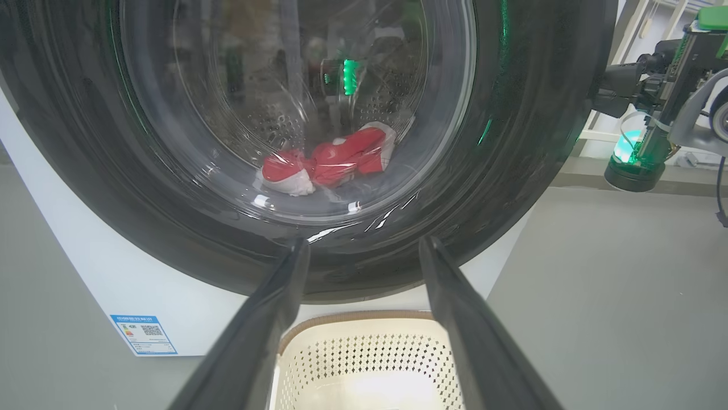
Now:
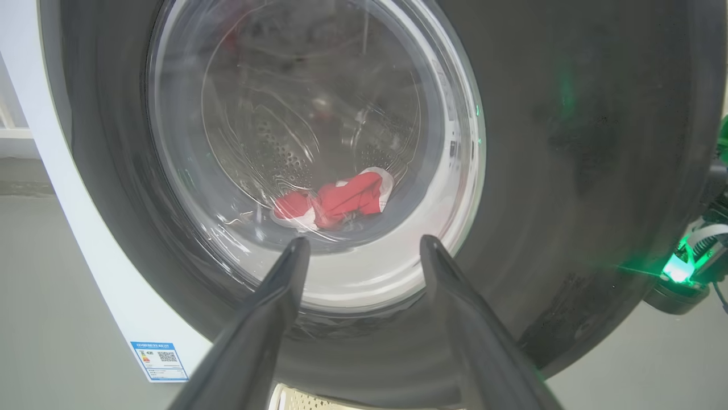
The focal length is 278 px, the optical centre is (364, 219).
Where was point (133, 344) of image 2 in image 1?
[113, 317]
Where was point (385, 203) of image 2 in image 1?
[388, 161]
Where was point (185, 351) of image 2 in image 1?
[171, 325]
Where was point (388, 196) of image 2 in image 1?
[390, 152]
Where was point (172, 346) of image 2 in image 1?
[155, 319]
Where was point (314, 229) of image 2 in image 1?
[309, 191]
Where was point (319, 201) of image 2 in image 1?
[314, 163]
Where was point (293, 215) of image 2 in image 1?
[286, 177]
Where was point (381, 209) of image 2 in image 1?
[383, 168]
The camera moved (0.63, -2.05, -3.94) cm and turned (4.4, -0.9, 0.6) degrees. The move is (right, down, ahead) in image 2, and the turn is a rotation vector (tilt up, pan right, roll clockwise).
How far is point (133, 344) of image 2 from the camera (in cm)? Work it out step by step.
Match in image 1: (113, 317)
Lens distortion: too large to triangulate
Depth by eye ~ 42.6 cm
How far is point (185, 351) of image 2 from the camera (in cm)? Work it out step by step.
Match in image 1: (171, 325)
Lens distortion: small
With the camera's turn undone = (171, 325) rotated by (-4.4, 0.9, -0.6) degrees = (172, 351)
Shift in x = 172 - 185 = -13 px
Pixels from centre = 172 - 364 = -192 px
Depth = (focal length * move right - pixels from centre * move ahead) / shift = (278 * 0.63 - (-192) * (-3.94)) / (-13) = (175.14 - 756.48) / (-13) = -581.34 / (-13) = 44.7 cm
